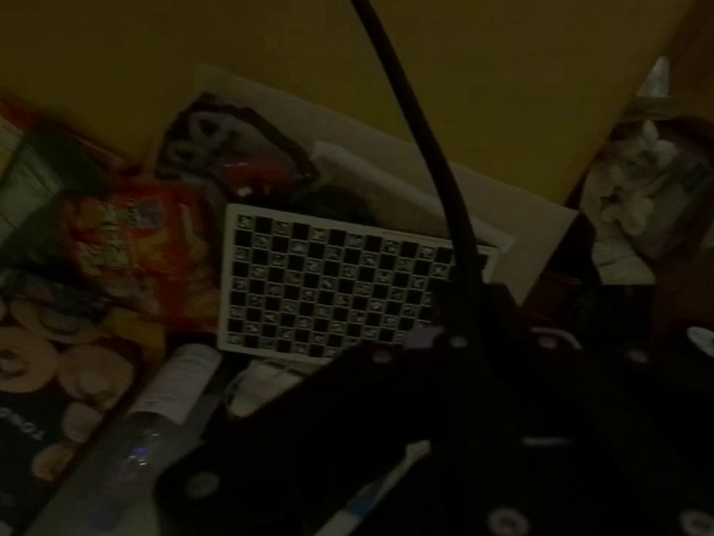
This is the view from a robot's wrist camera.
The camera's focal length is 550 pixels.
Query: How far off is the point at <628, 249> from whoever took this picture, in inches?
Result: It's roughly 37.0 inches from the lens.
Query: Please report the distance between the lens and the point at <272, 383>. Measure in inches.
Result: It's 27.6 inches away.
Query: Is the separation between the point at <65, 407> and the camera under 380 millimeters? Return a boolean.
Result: False
